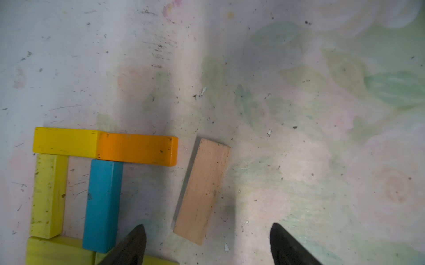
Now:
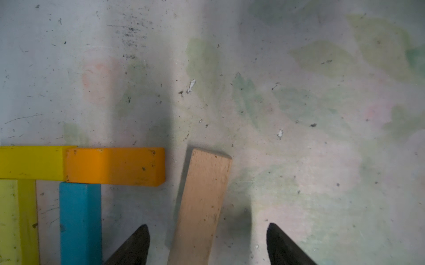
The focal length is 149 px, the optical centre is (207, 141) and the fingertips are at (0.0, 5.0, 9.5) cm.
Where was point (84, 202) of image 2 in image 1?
[110, 176]
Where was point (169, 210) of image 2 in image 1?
[177, 188]
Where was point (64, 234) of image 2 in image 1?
[91, 202]
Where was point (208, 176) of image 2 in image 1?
[211, 160]
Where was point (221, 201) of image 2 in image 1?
[220, 180]
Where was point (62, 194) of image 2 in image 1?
[93, 169]
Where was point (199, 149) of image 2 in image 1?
[206, 139]
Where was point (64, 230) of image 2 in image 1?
[91, 198]
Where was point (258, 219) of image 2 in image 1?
[249, 199]
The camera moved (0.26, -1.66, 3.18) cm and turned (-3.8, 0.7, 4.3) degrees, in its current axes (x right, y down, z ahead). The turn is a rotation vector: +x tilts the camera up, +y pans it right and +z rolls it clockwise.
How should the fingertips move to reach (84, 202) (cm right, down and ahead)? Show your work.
Match in image 1: (110, 176)
Lens distortion: small
With the camera's turn undone = (110, 176) rotated by (3.8, -0.7, -4.3) degrees = (111, 173)
Parallax in y = 173 − 202 = -29 px
Pixels from centre = 173 − 141 = 32 px
Depth = (focal length × move down − pixels from centre × move ahead) / parallax = (149 × (-1.66) − 32 × 3.18) / (-29) = (-247.34 − 101.76) / (-29) = -349.1 / (-29) = 12.0 cm
Right of the camera ≈ -10.0 cm
Down from the camera ≈ 4.6 cm
From the fingertips = (right, down, depth) − fingertips = (-10.0, 4.6, 12.0) − (0.0, 5.0, 9.5) = (-10.0, -0.4, 2.5) cm
Is that point where the fingertips would close? no
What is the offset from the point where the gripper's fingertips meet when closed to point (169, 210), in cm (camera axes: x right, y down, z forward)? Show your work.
Match in image 1: (177, 188)
Lens distortion: small
With the camera's turn undone = (177, 188) rotated by (3.8, -0.7, -4.3) degrees = (179, 180)
Parallax in y = 180 − 210 = -30 px
Pixels from centre = 180 − 141 = 39 px
Depth = (focal length × move down − pixels from centre × move ahead) / parallax = (149 × (-1.66) − 39 × 3.18) / (-30) = (-247.34 − 124.02) / (-30) = -371.36 / (-30) = 12.4 cm
Right of the camera ≈ -3.2 cm
Down from the camera ≈ 5.3 cm
From the fingertips = (right, down, depth) − fingertips = (-3.2, 5.3, 12.4) − (0.0, 5.0, 9.5) = (-3.2, 0.3, 2.9) cm
Is that point where the fingertips would close? no
